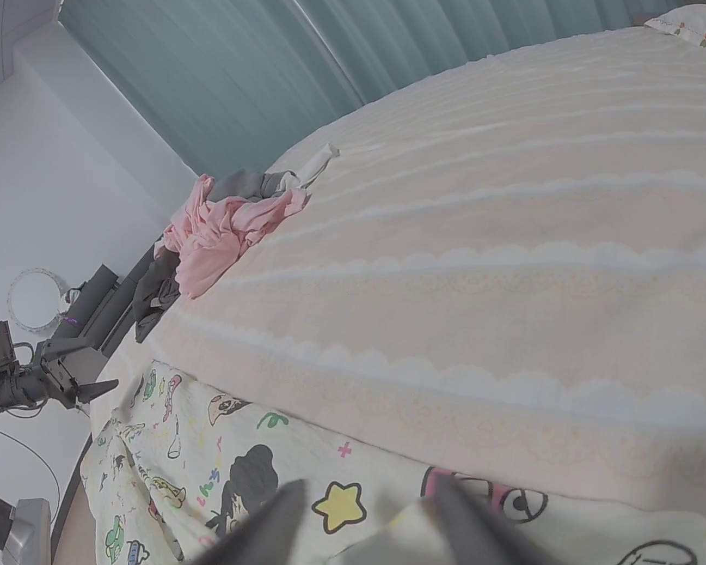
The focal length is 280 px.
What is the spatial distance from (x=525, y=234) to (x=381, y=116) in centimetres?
71.9

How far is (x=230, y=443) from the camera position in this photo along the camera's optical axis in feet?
0.467

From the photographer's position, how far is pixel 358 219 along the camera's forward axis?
290 millimetres

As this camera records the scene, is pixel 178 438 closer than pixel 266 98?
Yes

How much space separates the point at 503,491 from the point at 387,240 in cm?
19.1

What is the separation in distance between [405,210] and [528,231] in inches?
4.60

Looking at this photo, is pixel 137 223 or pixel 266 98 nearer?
pixel 266 98

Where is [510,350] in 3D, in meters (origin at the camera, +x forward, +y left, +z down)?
(0.111, -0.070, 0.028)

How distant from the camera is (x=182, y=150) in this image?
2.150 m

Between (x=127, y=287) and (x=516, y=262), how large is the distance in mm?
2512

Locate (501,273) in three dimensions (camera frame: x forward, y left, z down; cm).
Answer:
(14.3, -8.0, -0.7)

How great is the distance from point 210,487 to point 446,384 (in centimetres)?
15.3

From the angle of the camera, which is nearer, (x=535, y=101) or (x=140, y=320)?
(x=535, y=101)

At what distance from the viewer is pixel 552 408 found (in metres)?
0.084

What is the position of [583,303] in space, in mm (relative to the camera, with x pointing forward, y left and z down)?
(104, -103, 5)

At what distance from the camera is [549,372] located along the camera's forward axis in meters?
0.094

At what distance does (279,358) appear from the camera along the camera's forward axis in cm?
20.3

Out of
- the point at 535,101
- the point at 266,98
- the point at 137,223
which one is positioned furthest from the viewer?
the point at 137,223

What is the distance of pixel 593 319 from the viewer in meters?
0.097

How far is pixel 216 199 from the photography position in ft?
1.764

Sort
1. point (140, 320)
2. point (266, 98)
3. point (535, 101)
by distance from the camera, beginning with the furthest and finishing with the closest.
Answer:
1. point (266, 98)
2. point (140, 320)
3. point (535, 101)

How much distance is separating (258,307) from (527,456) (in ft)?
0.871

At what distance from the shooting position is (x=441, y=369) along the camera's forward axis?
0.406 feet
